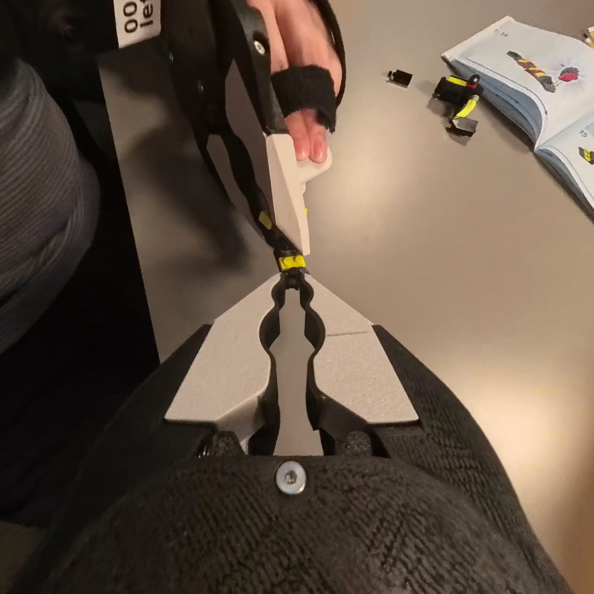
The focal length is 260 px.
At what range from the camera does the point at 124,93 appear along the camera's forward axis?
0.22 metres

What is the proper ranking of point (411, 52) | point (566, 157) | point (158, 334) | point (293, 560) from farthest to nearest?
point (411, 52) > point (566, 157) > point (158, 334) > point (293, 560)

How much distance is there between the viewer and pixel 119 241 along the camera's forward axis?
277mm

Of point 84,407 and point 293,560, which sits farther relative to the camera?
point 84,407

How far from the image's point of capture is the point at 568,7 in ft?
0.96

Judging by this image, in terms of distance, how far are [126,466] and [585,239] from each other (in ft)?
1.16

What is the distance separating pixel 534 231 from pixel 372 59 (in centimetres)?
22.2

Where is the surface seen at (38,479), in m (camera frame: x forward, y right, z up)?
(0.227, -0.235, -0.165)

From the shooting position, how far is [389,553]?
4.1cm

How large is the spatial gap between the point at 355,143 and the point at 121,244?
26.2 centimetres

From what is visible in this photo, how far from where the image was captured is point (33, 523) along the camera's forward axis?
22.7 centimetres

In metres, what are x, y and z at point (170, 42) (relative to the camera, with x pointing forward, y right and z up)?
(0.159, -0.079, 0.157)

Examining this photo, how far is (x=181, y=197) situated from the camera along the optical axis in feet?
0.69

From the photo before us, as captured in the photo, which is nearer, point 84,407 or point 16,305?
point 16,305

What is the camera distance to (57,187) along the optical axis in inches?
8.50

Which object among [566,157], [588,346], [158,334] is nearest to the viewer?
[158,334]

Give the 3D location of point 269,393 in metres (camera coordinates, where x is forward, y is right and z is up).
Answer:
(0.072, -0.008, -0.027)

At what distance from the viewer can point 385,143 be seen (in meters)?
0.24

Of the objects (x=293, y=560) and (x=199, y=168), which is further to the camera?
(x=199, y=168)

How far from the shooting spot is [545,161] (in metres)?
0.25

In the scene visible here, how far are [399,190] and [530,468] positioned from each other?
0.24 meters

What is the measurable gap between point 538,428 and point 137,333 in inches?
14.73

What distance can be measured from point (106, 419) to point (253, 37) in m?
0.32
